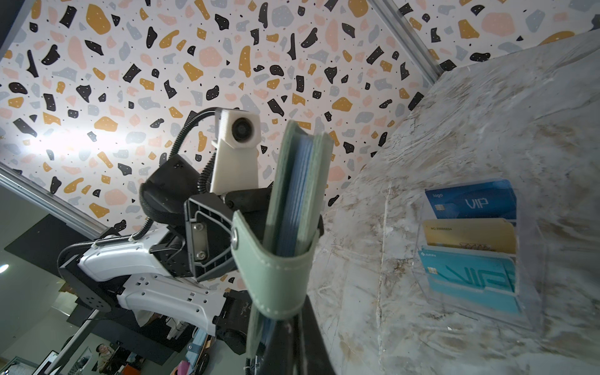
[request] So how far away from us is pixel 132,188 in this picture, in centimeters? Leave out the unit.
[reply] 66.4
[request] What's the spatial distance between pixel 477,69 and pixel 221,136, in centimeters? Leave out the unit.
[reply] 61.4
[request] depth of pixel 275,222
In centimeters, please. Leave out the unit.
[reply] 8.3
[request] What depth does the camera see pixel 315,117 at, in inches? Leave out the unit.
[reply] 26.2
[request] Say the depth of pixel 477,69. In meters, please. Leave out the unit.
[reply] 0.491
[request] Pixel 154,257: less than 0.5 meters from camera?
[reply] Yes
